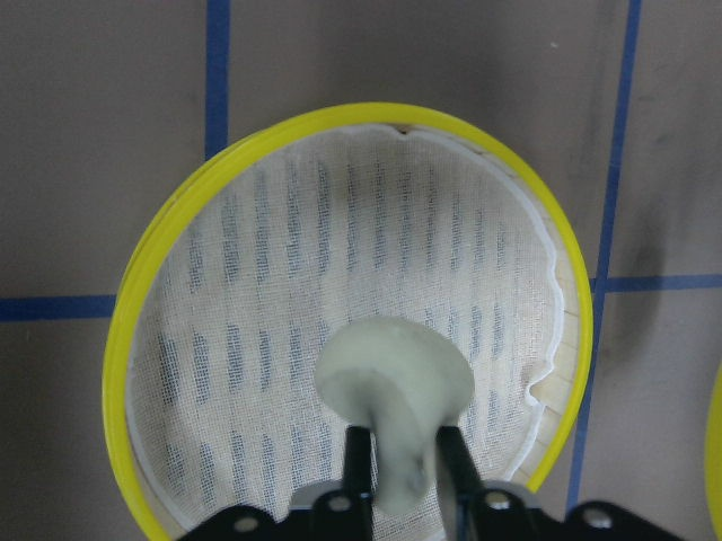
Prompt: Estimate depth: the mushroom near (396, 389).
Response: about 0.159 m

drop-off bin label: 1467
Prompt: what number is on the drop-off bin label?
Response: the drop-off bin label is 1467.

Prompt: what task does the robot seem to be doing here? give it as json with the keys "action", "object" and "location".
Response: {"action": "picking up or placing", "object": "white mushroom-shaped item", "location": "round yellow-rimmed container lined with cloth"}

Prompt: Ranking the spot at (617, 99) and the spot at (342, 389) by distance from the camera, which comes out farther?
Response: the spot at (617, 99)

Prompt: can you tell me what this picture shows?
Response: a dark gripper has a pale mushroom-shaped object between its fingers, above a round yellow-rimmed container lined with patterned white cloth on a grey surface with blue lines.

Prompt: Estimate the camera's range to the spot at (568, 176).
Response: about 0.314 m

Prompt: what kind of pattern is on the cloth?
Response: rows of short grey-blue dashes

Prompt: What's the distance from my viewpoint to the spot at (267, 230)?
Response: about 0.231 m

